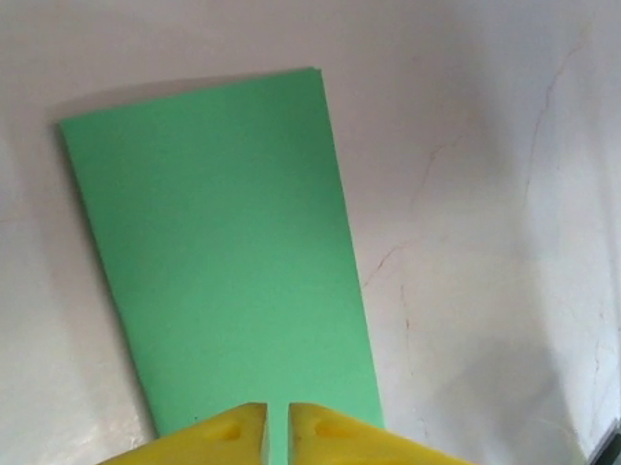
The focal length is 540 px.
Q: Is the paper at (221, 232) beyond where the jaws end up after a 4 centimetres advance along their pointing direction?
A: Yes.
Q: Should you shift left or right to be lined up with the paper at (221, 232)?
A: left
